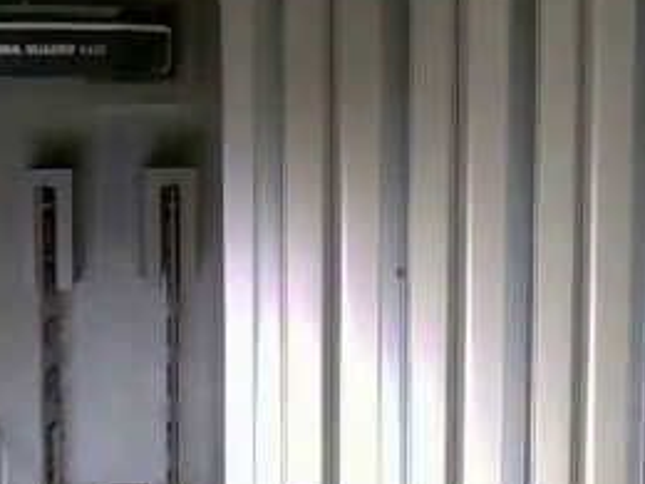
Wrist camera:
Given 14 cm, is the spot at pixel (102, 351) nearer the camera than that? No
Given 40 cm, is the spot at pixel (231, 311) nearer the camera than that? Yes
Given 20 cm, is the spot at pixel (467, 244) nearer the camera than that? No
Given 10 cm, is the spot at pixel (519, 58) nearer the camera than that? No
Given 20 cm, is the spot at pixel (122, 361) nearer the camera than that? No
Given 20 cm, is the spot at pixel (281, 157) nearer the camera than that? No
